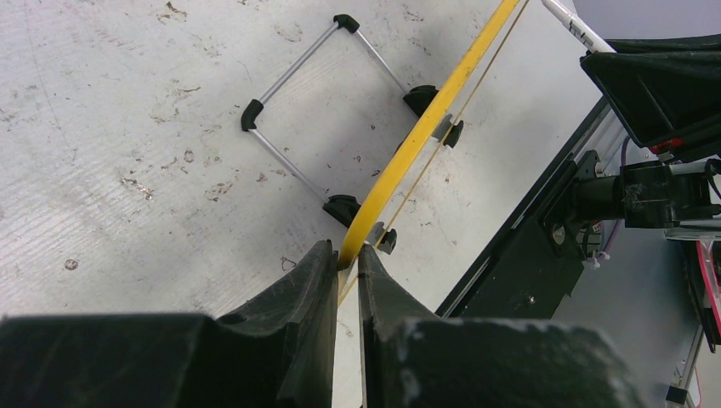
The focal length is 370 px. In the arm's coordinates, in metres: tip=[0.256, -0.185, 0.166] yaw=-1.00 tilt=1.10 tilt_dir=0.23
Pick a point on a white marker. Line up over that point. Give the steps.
White marker: pixel (571, 21)
Going straight down, the gripper lands at: (239, 249)
Error right in the picture ≈ 0.190 m
Error up in the picture ≈ 0.168 m
Picture right, in the arm's axes = (cos(yaw), sin(yaw)) = (cos(-1.00), sin(-1.00)) = (0.540, -0.841)
Picture up, in the arm's axes = (-sin(yaw), cos(yaw)) = (0.841, 0.540)
Move = error right × picture right + error up × picture up = 0.190 × (0.540, -0.841) + 0.168 × (0.841, 0.540) = (0.244, -0.069) m
Target = tip + move = (0.256, -0.185) + (0.244, -0.069) = (0.500, -0.254) m
Distance to move = √(0.244² + (-0.069)²) = 0.254 m
Already lined up (within 0.02 m)? 0.254 ≥ 0.02, so no
